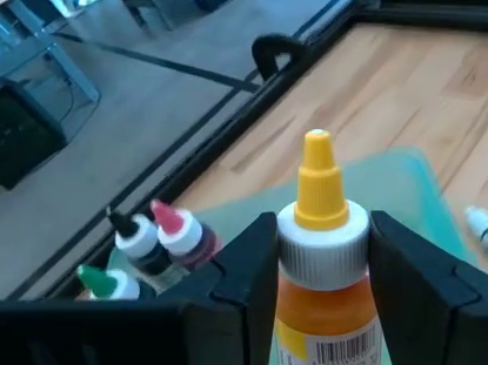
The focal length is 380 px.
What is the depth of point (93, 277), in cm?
22.9
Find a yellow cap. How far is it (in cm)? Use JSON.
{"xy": [321, 210], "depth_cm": 9.7}
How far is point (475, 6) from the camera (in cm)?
47.0
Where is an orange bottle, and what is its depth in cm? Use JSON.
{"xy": [327, 328], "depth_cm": 10.2}
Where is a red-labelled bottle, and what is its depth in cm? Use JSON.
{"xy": [191, 242], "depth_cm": 25.7}
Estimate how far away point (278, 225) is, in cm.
10.0
